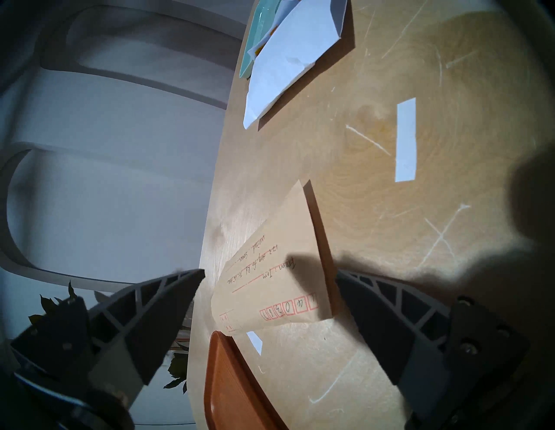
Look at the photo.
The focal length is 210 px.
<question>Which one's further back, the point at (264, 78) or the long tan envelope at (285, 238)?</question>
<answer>The point at (264, 78) is the farther one.</answer>
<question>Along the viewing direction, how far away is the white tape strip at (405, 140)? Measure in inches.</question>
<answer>Somewhere near 3.9 inches.</answer>
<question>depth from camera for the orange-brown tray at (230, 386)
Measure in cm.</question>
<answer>Its depth is about 23.2 centimeters.</answer>
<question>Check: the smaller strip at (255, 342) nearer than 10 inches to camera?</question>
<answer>yes</answer>
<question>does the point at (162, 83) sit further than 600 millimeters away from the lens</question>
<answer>yes</answer>
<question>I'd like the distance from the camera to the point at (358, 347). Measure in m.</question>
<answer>It's roughly 0.104 meters from the lens.</answer>
